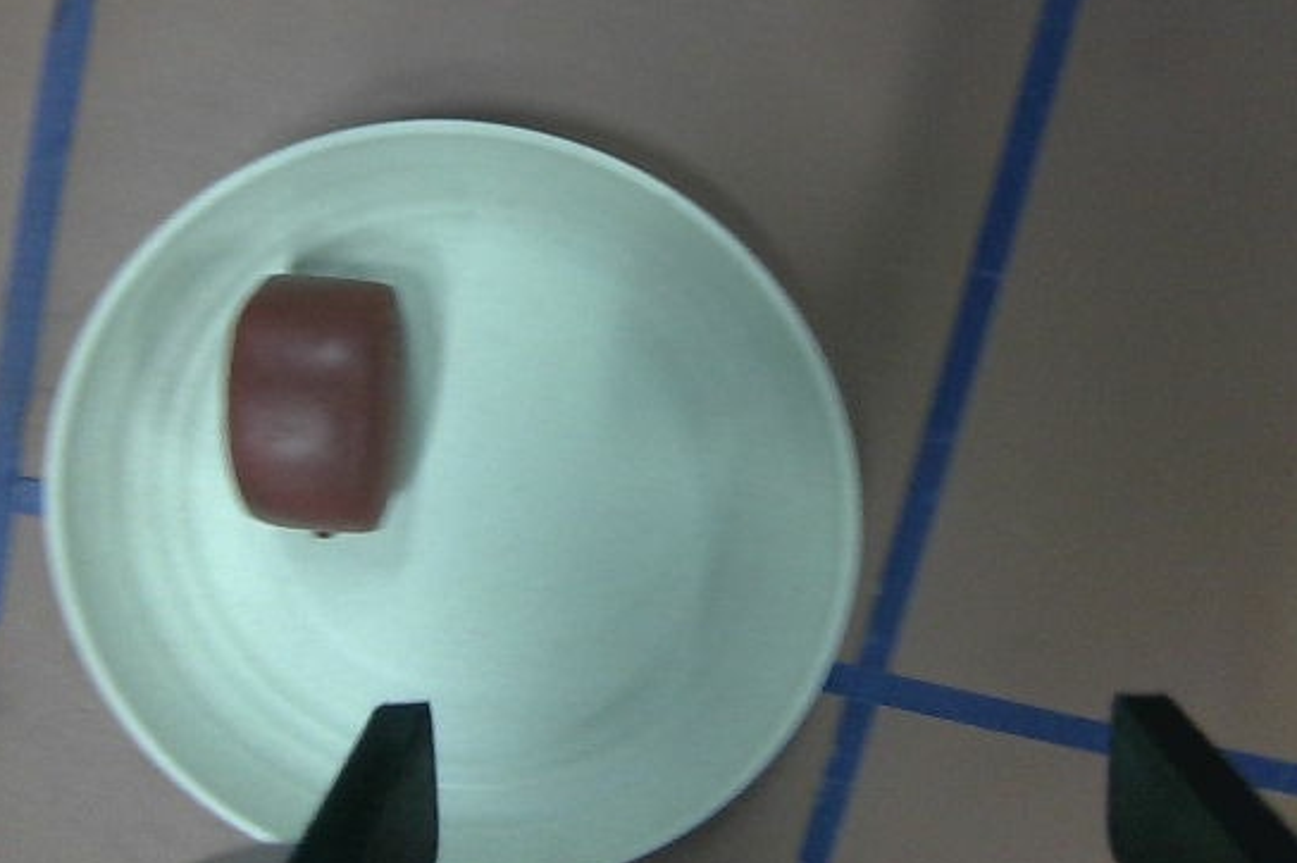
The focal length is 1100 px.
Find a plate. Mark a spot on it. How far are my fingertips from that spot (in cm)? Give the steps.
Where the fingertips would meet: at (764, 724), depth ~ 16.0 cm
Plate: at (606, 573), depth ~ 30.1 cm
Ahead = object depth - fingertip depth = 30.1 - 16.0 = 14.1 cm
Right of the fingertips ~ -3.3 cm
Down from the fingertips ~ 1.0 cm
Straight-line distance = sqrt(ahead**2 + right**2 + down**2) = sqrt(14.1**2 + (-3.3)**2 + 1.0**2) = 14.5 cm
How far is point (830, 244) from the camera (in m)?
0.296
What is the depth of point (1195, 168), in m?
0.298
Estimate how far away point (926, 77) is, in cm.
29.1
